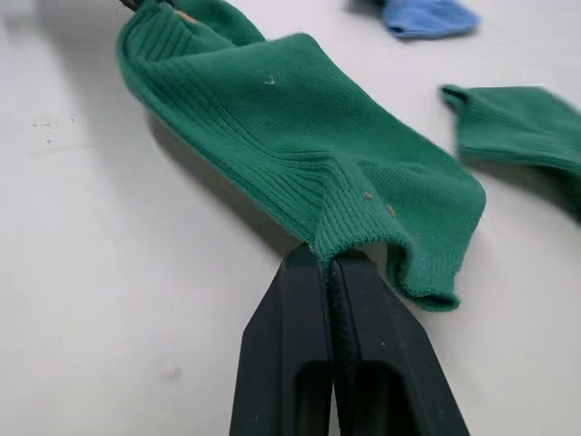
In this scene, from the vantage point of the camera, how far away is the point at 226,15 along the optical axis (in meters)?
0.185

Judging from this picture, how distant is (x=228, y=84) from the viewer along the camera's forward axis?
5.50 inches

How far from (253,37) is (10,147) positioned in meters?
0.123

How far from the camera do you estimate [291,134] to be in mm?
144

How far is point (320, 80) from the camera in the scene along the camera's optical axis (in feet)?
0.503

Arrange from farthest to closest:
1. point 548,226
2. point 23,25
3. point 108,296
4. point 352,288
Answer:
point 23,25, point 548,226, point 108,296, point 352,288

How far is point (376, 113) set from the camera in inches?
6.22

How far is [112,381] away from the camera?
0.102 m

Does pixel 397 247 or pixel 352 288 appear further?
pixel 397 247

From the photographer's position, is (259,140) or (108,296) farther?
(259,140)

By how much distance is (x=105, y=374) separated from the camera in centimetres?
10.3

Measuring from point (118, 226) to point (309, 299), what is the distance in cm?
9.3

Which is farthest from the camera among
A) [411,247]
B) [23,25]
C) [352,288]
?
[23,25]

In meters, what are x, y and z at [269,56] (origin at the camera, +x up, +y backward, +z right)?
(0.067, -0.149, -0.009)

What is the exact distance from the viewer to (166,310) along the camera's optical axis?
11.5cm

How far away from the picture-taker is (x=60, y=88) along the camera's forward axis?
0.561 ft

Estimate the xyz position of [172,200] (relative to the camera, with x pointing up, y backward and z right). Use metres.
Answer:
(0.006, -0.139, -0.046)

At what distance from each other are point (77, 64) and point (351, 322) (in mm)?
198

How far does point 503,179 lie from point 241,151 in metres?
0.134

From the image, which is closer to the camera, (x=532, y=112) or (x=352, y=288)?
(x=352, y=288)

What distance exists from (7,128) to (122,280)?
9.5 centimetres

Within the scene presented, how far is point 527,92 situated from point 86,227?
0.244m

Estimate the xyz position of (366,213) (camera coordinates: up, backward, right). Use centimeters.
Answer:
(0.0, -9.3, 2.0)
